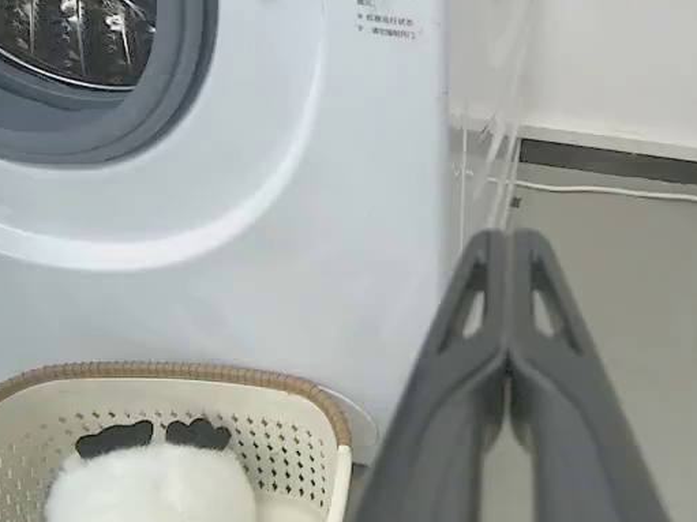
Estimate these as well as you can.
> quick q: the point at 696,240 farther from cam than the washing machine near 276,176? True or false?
true
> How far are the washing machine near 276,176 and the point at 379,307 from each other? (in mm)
The distance is about 113 millimetres.
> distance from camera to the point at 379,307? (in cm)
I'd estimate 46.4 centimetres.
